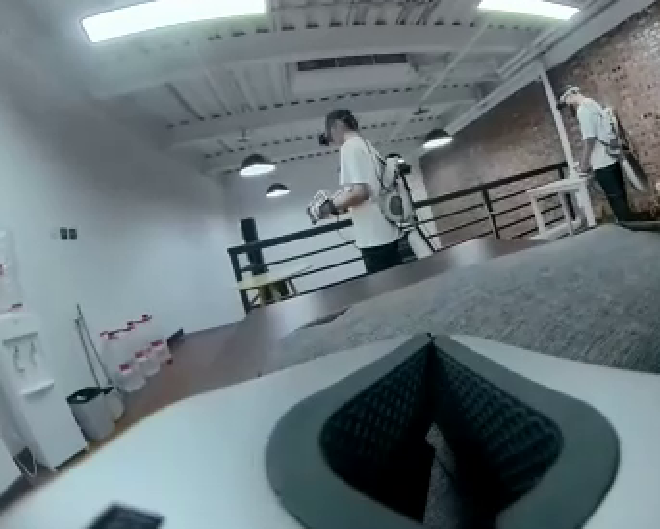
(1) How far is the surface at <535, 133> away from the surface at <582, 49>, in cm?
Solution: 156.7 centimeters
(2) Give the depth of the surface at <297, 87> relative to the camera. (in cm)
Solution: 322.7 centimeters
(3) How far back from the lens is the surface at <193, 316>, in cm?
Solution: 433.4 centimeters
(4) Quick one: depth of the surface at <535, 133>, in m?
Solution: 3.427 meters
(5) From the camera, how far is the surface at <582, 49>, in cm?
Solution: 202.5 centimeters
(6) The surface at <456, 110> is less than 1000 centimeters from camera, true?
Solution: yes
